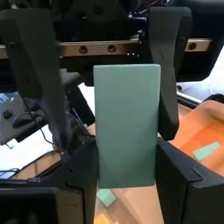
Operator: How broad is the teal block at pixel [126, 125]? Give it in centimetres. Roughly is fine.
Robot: About 3 centimetres across.
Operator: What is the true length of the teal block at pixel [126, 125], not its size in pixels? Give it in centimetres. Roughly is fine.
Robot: I make the teal block at pixel [126, 125] about 6 centimetres.
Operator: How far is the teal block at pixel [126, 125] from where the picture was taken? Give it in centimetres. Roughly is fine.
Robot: Looks like 9 centimetres.
